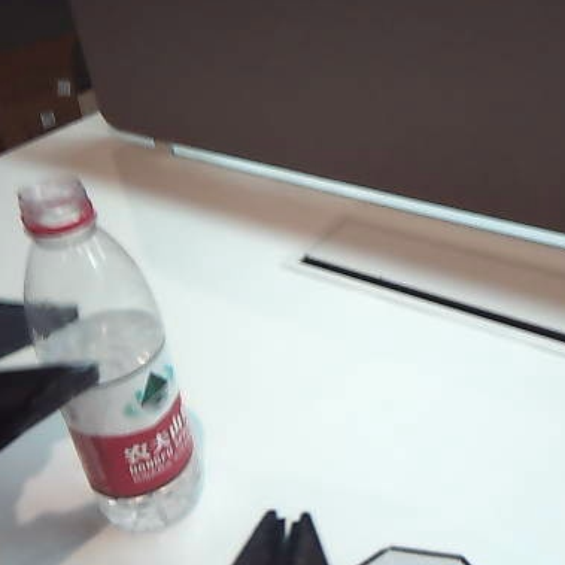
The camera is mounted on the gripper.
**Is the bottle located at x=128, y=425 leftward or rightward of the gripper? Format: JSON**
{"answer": "left"}

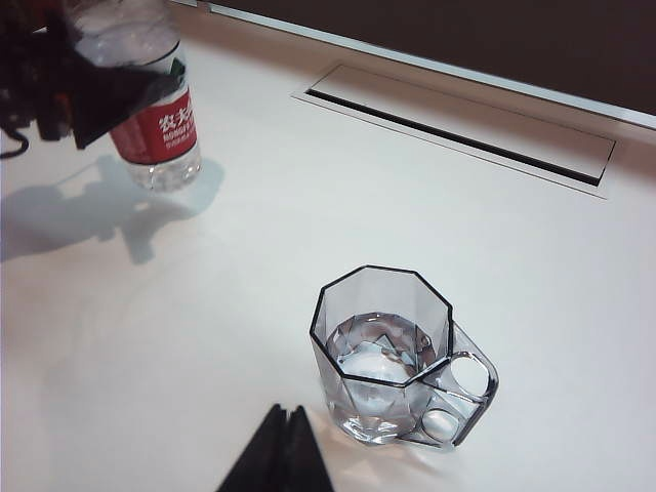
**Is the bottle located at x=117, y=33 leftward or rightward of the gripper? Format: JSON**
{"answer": "left"}

